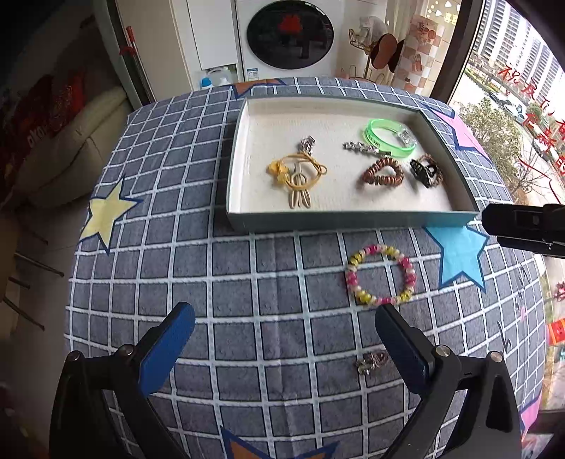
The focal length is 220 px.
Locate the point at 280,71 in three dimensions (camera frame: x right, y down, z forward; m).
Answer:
(-0.025, -1.055, 1.052)

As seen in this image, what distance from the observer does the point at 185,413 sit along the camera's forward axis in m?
0.139

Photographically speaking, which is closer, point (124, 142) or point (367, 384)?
point (367, 384)

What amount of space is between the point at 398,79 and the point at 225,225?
1.134m

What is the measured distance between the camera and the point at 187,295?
187mm

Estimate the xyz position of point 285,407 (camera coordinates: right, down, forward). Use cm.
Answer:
(0.0, 14.1, 14.5)

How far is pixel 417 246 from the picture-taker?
0.205 meters

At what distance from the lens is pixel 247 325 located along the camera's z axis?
177 millimetres

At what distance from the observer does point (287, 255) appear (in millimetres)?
203

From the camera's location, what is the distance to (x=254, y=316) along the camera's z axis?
7.08 inches

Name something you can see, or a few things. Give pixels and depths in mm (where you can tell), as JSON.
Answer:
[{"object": "green bangle", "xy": [402, 152]}, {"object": "yellow hair tie", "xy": [283, 171]}, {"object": "checked desk", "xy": [247, 282], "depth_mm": 192}, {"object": "tray", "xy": [353, 221], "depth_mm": 197}, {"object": "small metal charm", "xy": [371, 360], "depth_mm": 158}, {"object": "pink-and-yellow beaded bracelet", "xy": [350, 279]}]

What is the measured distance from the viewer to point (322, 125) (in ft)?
0.917

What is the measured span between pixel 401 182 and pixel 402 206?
0.099 ft

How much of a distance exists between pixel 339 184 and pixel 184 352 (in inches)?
9.27

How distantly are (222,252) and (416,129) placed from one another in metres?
0.356

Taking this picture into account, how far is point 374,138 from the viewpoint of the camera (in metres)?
0.252

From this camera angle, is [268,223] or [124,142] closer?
[268,223]

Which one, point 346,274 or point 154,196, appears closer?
point 346,274
